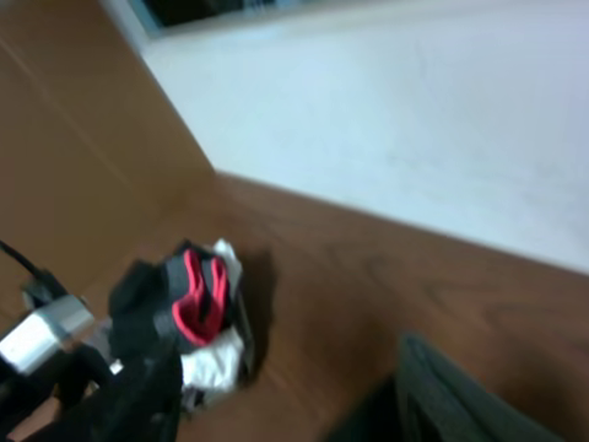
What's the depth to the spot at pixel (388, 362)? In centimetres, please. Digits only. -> 53.9
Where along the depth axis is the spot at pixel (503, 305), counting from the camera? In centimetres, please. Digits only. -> 53.2
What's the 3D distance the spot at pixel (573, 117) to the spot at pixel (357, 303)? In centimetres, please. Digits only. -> 37.2
